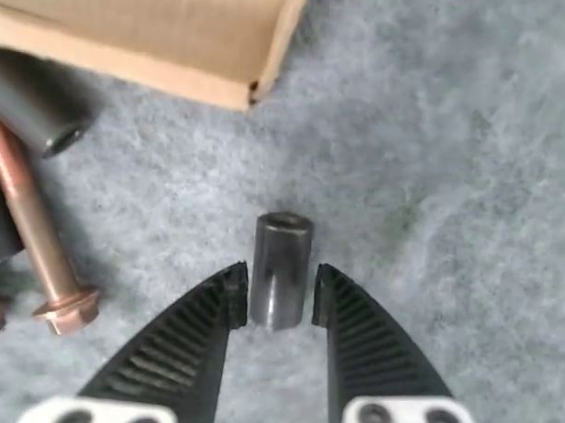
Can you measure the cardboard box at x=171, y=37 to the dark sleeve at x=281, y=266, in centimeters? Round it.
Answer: approximately 8 cm
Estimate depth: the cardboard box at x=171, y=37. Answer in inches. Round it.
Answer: approximately 5 in
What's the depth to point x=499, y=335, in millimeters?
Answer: approximately 155 mm
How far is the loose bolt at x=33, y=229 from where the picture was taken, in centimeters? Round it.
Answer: approximately 13 cm
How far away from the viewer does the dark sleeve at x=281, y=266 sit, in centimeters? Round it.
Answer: approximately 12 cm
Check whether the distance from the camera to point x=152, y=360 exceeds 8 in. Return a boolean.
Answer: false
